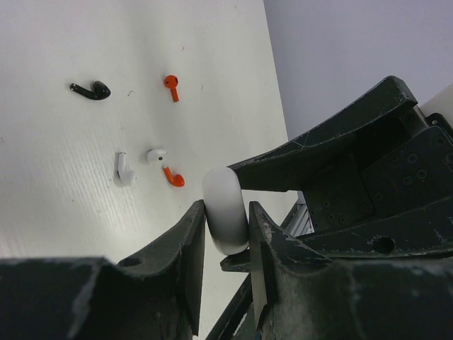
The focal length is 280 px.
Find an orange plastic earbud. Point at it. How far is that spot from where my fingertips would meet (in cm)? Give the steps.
Where the fingertips would meet: at (226, 205), depth ≈ 14.9 cm
Orange plastic earbud: at (177, 180), depth ≈ 31.5 cm
Ahead = object depth − fingertip depth = 31.5 − 14.9 = 16.6 cm
Right of the fingertips ≈ -5.8 cm
Down from the fingertips ≈ -0.6 cm
Distance = √(ahead² + right² + down²) = √(16.6² + (-5.8)² + (-0.6)²) = 17.6 cm
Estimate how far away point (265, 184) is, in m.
0.190
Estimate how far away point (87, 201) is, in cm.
22.4
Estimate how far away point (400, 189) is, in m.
0.151
